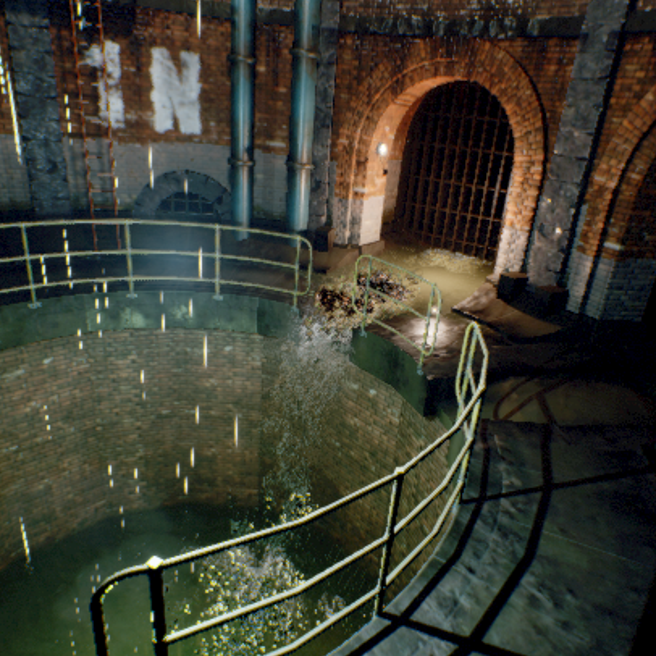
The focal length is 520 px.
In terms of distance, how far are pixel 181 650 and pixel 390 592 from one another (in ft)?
23.1

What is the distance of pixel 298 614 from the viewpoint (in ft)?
40.0

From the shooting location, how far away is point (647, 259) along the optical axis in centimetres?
815

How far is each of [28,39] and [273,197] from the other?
208 inches

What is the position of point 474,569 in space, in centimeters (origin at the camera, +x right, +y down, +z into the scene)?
(116, 190, 397)

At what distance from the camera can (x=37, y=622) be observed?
35.4 ft

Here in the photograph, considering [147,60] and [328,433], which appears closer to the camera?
[328,433]

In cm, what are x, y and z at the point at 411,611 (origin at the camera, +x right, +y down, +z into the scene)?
(60, 201, 360)

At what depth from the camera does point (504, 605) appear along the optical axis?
3.68m

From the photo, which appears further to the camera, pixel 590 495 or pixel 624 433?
pixel 624 433

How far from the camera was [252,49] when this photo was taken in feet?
34.8

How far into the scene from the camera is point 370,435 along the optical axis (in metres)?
9.19

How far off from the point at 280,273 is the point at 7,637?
8.67m

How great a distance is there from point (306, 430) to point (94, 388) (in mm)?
4017

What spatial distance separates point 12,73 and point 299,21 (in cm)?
547

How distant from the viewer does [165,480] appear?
36.7ft

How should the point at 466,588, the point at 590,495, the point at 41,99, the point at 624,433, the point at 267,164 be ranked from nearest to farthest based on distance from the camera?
the point at 466,588
the point at 590,495
the point at 624,433
the point at 41,99
the point at 267,164

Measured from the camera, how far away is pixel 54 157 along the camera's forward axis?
35.3 ft

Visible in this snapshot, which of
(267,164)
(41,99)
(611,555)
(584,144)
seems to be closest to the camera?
(611,555)

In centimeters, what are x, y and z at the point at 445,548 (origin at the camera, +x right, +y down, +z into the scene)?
(97, 181, 415)

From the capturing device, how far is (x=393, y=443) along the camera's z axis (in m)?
8.80

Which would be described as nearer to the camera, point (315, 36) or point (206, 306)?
point (206, 306)

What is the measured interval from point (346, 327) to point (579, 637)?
6487 mm
